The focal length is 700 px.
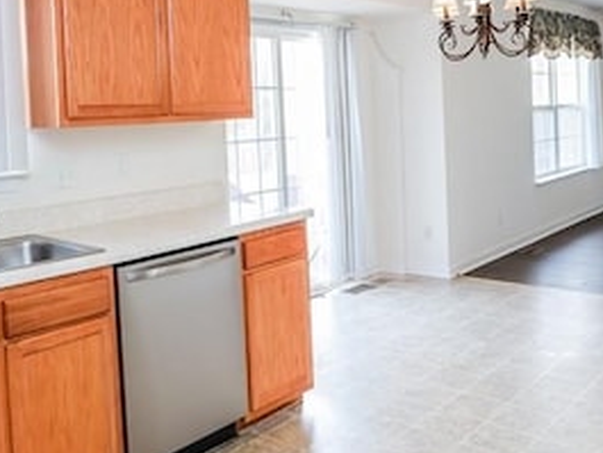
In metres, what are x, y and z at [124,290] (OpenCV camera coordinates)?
(-0.64, 0.22, 2.53)

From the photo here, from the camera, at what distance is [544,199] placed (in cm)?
720

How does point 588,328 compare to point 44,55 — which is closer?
point 44,55

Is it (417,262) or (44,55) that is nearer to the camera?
(44,55)

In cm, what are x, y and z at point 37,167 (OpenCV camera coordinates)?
(-112, -25, 287)

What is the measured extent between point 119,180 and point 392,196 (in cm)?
305

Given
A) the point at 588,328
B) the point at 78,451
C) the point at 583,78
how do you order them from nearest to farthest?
the point at 78,451 < the point at 588,328 < the point at 583,78

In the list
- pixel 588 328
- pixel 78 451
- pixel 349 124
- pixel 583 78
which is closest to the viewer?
pixel 78 451

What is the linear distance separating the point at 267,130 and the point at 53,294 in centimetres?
268

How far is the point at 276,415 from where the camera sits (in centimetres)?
333

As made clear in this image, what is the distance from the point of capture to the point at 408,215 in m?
5.79

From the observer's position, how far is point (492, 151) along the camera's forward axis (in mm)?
6159

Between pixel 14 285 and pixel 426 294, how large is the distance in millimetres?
3525

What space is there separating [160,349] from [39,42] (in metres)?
1.30

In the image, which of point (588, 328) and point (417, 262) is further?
point (417, 262)

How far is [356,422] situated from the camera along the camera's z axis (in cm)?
325

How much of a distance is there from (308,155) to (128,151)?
2.16 m

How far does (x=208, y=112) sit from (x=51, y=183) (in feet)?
2.54

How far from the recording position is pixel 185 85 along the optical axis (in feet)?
10.1

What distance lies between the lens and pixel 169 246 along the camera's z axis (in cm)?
265

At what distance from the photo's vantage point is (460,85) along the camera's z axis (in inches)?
221

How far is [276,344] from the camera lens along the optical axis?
10.6 ft

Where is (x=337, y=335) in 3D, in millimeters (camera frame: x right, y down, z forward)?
(210, 641, 4399)
